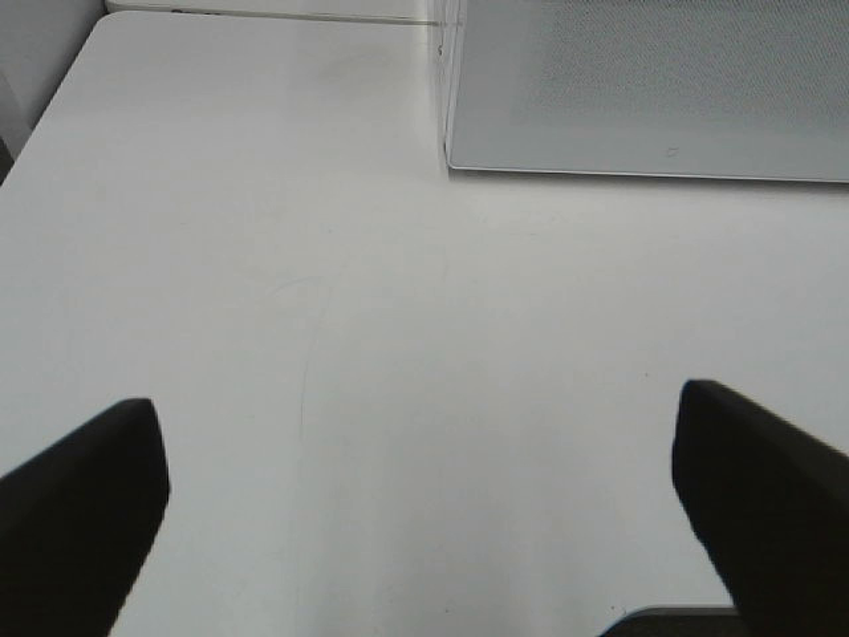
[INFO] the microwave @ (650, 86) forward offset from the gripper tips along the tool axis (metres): 0.39
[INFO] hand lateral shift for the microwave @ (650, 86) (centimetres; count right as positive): +17
